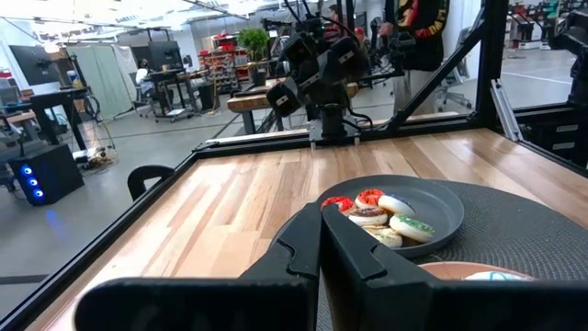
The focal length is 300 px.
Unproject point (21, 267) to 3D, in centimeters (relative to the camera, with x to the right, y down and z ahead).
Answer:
(-185.3, 66.5, 198.6)

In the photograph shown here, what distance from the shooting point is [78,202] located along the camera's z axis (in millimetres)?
2857

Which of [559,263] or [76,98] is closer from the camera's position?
[559,263]

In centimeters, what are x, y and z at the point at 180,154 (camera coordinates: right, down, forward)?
(-125.8, -14.6, 322.5)

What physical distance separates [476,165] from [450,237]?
0.829ft

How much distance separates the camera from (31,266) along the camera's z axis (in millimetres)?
1983

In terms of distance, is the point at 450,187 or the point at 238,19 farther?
the point at 238,19

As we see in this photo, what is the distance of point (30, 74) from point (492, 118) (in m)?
4.670

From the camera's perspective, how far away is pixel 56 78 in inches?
146.79

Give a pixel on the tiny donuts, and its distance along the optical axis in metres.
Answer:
(378, 213), 0.378 metres

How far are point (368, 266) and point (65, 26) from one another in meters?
5.462

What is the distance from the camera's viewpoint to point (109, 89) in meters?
4.502

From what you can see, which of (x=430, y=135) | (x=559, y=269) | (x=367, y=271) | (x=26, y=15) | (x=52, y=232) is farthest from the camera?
(x=26, y=15)

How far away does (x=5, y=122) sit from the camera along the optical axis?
3.047 meters

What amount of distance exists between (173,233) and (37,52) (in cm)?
454.9

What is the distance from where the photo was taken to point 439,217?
1.307 ft

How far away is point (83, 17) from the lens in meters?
4.117

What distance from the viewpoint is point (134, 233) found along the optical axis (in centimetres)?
47.9
